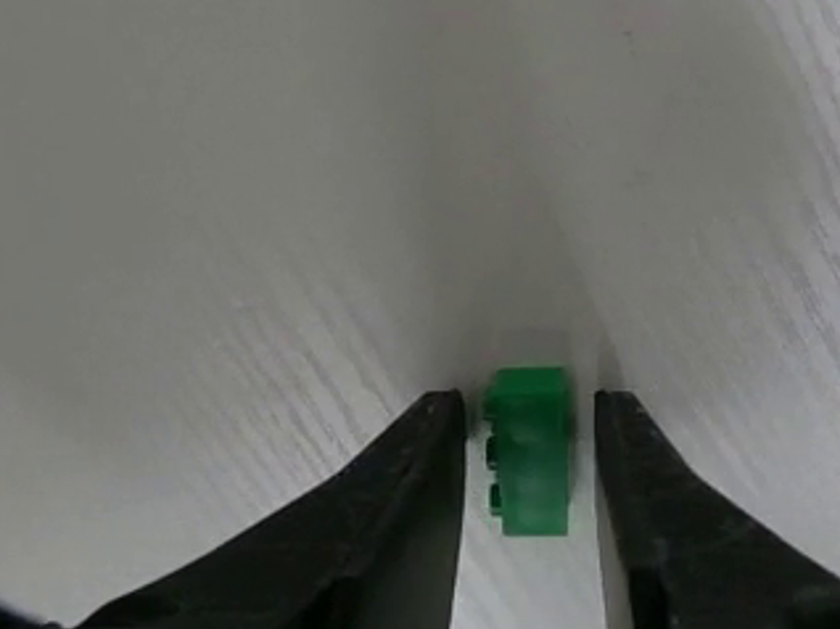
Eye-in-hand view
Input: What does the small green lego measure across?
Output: 1.2 centimetres.
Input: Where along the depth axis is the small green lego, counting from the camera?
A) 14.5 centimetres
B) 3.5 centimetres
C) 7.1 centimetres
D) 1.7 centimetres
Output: A) 14.5 centimetres
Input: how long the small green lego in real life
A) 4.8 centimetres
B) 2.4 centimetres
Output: B) 2.4 centimetres
